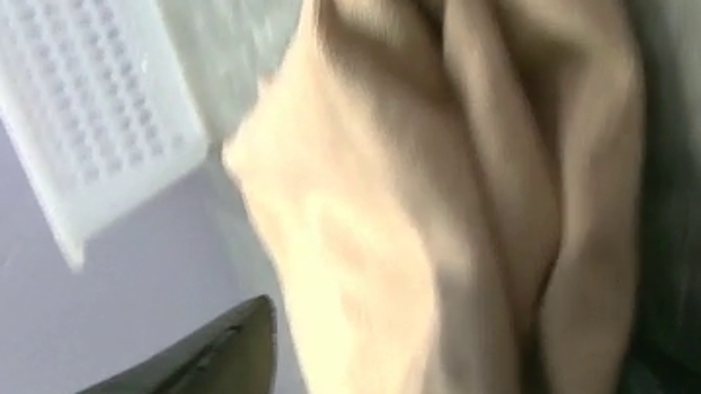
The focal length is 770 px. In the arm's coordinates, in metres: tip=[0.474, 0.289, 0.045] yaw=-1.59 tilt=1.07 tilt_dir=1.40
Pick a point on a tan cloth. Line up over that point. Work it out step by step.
Tan cloth: pixel (436, 160)
Going straight down, the gripper lands at: (544, 268)
Error right in the image: about 0.007 m (measured parallel to the ground, though from here the point appears left of the landing spot)
Error up in the image: about 0.044 m
Image right, in the arm's axes = (cos(yaw), sin(yaw)) = (cos(-1.59), sin(-1.59)) = (-0.019, -1.000)
Image up, in the arm's axes = (-sin(yaw), cos(yaw)) = (1.000, -0.019)
Move = error right * image right + error up * image up = 0.007 * (-0.019, -1.000) + 0.044 * (1.000, -0.019) = (0.044, -0.008) m
New position = tip + move = (0.474, 0.289) + (0.044, -0.008) = (0.518, 0.281) m
Distance to move = sqrt(0.044^2 + (-0.008)^2) = 0.045 m
Lined up already (within 0.02 m)? 0.045 >= 0.02, so no
